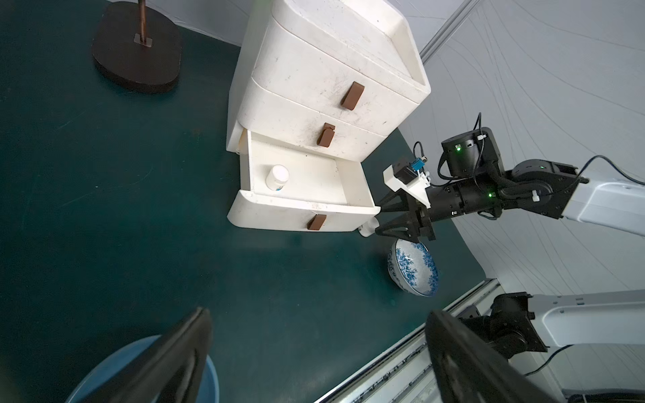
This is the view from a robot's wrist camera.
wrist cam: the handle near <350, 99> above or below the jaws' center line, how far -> Up 5.6 cm
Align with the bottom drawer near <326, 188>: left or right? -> Right
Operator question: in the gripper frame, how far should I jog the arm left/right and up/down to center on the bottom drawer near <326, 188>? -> Right 1.5 cm, down 12.0 cm
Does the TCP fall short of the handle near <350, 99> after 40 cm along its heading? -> Nope
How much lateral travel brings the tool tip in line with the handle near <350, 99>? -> Right 4.6 cm
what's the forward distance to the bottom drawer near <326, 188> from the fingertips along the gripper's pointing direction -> 38.2 cm
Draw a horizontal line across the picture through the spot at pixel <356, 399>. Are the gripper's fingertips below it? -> Nope
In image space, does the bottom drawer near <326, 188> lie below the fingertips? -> Nope
